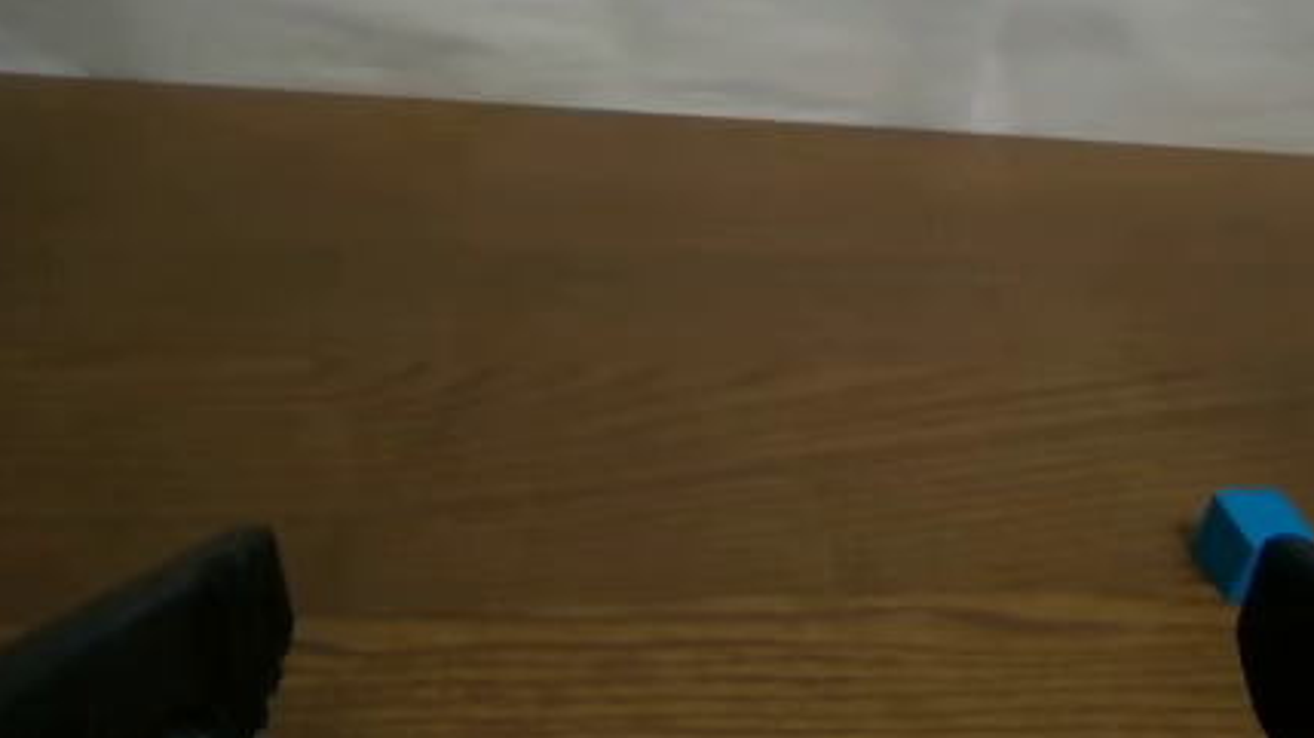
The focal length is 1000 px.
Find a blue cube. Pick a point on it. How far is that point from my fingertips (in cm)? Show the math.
Where the fingertips would meet: at (755, 596), depth ≈ 9.6 cm
Blue cube: at (1226, 549), depth ≈ 33.9 cm
Forward = object depth - fingertip depth = 33.9 - 9.6 = 24.3 cm
Right of the fingertips ≈ 16.3 cm
Down from the fingertips ≈ 7.4 cm
Total distance = sqrt(forward^2 + right^2 + down^2) = sqrt(24.3^2 + 16.3^2 + 7.4^2) = 30.2 cm
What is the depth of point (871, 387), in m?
0.421
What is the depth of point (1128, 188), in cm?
63.9
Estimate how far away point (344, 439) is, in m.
0.356
